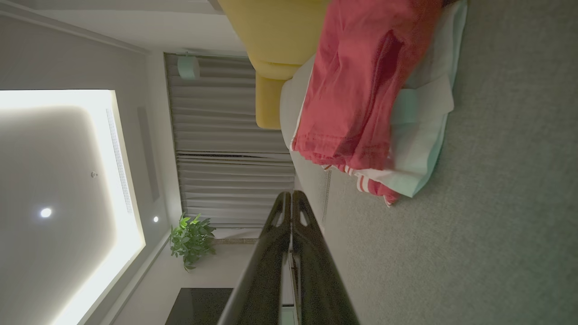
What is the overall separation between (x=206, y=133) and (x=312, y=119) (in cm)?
371.7

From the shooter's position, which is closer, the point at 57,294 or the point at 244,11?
the point at 244,11

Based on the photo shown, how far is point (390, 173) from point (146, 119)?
3939 mm

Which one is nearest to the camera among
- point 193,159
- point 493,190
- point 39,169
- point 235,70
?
point 493,190

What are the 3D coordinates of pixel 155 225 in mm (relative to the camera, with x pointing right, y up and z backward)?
(-2223, -740, -3647)

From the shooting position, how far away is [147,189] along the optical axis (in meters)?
3.41

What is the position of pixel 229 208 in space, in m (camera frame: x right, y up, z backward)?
(-1.112, -0.516, -4.092)

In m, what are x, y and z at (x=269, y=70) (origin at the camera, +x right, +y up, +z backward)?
(-0.149, 0.827, -1.658)

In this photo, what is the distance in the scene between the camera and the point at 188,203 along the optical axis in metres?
4.01

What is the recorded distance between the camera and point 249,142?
369.6 cm

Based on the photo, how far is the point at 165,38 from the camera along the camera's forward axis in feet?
7.33

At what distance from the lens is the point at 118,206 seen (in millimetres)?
2723

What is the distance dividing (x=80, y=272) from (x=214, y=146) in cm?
230.7

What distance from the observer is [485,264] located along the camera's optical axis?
11.6 centimetres

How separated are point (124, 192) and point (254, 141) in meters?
1.95

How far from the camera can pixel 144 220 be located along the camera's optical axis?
3331mm

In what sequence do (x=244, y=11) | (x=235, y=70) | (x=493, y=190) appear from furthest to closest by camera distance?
(x=235, y=70) → (x=244, y=11) → (x=493, y=190)

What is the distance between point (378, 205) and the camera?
22.2 centimetres

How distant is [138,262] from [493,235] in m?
3.91

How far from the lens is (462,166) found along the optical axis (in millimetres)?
132

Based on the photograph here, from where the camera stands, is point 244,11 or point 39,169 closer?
point 244,11

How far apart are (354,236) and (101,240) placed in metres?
3.16

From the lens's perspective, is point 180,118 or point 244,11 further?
point 180,118
